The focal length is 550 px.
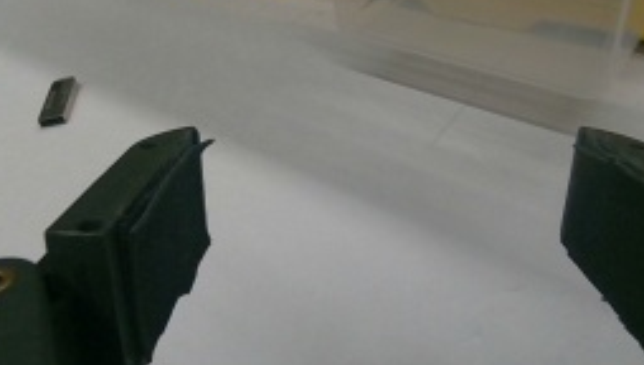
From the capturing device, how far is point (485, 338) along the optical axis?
15.0 cm

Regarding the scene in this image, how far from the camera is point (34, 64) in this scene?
0.31 metres

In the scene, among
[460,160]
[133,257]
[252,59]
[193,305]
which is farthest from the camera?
[252,59]

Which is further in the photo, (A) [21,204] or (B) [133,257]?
(A) [21,204]

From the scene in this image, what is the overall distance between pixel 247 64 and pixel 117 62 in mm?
76

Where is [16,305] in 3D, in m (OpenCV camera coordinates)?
(-0.035, 0.014, 0.064)

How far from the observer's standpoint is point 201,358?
0.517 feet

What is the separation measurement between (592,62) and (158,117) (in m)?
0.18

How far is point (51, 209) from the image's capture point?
21.4 centimetres

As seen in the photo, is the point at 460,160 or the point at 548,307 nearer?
the point at 548,307

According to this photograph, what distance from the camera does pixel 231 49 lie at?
0.29 metres

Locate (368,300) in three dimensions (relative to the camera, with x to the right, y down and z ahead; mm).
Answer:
(14, 35, 164)

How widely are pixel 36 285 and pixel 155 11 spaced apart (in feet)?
1.01

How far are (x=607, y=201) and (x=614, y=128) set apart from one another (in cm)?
13.5

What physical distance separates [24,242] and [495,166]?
17.3 cm

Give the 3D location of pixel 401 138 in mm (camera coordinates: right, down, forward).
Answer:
(32, -18, 217)

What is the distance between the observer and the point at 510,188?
18.9cm

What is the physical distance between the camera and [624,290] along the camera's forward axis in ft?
0.29

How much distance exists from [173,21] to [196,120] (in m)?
0.11

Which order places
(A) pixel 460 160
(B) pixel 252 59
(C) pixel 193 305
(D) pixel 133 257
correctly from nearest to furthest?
(D) pixel 133 257 → (C) pixel 193 305 → (A) pixel 460 160 → (B) pixel 252 59

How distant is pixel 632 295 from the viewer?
3.36 inches

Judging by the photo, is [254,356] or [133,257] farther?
[254,356]

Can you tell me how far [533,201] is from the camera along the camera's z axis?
18.3 centimetres
